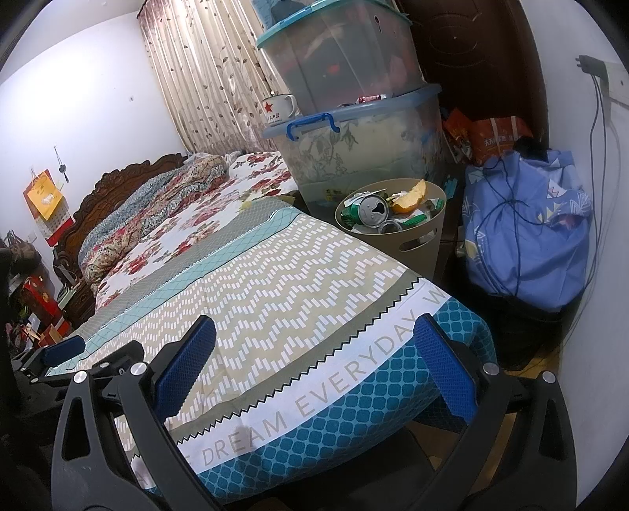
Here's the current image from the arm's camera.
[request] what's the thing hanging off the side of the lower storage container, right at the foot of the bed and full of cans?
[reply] It's a beige trash bin filled with cans and other rubbish.
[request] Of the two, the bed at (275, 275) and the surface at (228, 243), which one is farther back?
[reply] the surface at (228, 243)
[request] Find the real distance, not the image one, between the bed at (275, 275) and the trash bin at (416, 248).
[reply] around 23.3 cm
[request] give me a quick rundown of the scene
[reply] It's a bedroom with a carved wooden bed covered in patterned bedding, and a curtain behind it. Beside the bed are stacked clear plastic containers, a full trash bin and a big blue bag by the wall. Black gripper fingers with blue pads show at the bottom.
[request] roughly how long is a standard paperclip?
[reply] about 3 cm
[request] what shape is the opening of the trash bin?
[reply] The opening is round.
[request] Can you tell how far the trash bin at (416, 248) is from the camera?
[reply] around 38.2 cm
